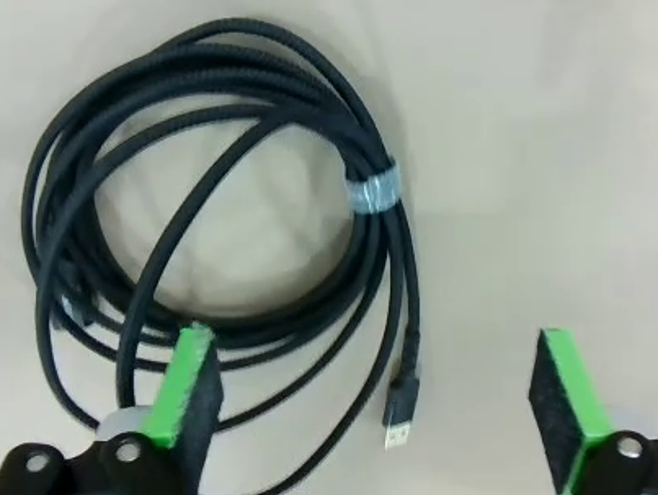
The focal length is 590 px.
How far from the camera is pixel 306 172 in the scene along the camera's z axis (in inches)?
7.89

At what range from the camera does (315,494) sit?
0.28m

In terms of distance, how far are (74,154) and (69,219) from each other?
0.068 ft

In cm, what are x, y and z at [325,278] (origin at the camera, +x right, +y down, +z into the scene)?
(-0.1, 1.1, 21.0)

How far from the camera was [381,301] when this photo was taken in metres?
0.23

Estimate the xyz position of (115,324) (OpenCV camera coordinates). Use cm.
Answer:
(-8.5, 3.1, 22.5)

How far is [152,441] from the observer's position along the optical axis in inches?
3.98

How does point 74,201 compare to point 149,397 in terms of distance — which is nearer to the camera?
point 74,201

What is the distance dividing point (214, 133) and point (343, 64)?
49 millimetres

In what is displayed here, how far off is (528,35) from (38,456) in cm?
18.1

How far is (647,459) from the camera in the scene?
0.09 metres

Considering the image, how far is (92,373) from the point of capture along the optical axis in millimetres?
242

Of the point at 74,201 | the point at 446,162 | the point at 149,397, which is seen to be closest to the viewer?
the point at 74,201

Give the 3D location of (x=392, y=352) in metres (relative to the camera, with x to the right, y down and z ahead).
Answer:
(0.026, 0.043, 0.240)

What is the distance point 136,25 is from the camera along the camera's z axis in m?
0.17

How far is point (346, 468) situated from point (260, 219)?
5.45 inches

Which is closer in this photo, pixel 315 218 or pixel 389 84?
pixel 389 84

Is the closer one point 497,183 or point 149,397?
point 497,183

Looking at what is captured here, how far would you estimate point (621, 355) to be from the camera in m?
0.25

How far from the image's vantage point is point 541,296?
0.23 metres

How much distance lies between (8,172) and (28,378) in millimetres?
101

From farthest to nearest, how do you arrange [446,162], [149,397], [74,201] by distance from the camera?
[149,397] > [446,162] > [74,201]
